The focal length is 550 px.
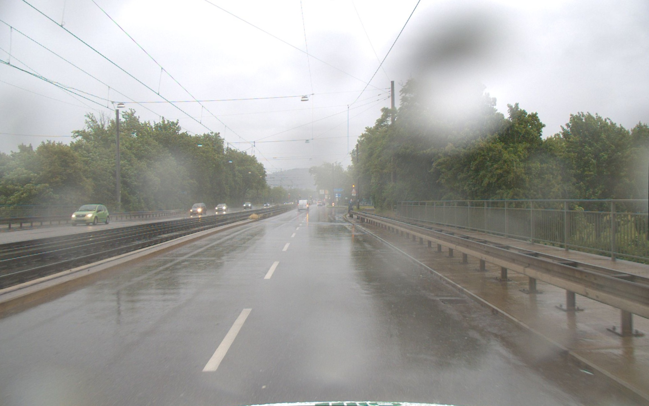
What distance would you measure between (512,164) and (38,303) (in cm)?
3207

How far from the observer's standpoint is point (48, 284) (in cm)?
913

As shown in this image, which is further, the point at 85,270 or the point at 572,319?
the point at 85,270

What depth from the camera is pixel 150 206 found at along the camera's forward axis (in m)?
75.5

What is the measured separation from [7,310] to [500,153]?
32.7m

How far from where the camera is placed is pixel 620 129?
6198 centimetres

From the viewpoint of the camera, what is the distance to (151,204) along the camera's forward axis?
7576 cm

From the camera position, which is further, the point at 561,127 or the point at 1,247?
the point at 561,127

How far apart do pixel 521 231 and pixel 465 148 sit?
73.4ft

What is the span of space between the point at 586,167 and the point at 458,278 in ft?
190

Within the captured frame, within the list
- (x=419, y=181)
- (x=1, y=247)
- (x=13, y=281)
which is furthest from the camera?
(x=419, y=181)

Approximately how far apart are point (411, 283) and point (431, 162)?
34.0 metres

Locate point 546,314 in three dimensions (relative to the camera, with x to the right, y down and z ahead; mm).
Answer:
(2783, 1396, 6999)

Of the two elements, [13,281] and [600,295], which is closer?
[600,295]

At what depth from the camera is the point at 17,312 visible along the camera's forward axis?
776 cm

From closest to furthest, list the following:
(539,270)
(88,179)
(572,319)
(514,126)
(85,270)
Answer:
(572,319)
(539,270)
(85,270)
(514,126)
(88,179)

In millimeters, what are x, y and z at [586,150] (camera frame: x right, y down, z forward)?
(28913, -5297, 61335)

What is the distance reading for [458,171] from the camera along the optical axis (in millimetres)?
36952

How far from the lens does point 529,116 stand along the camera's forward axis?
129 feet

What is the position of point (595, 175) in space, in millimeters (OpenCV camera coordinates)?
(29715, -2562, 61053)

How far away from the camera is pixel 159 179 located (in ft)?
256

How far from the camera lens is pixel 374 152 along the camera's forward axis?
153ft

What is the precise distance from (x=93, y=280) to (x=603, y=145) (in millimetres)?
62402
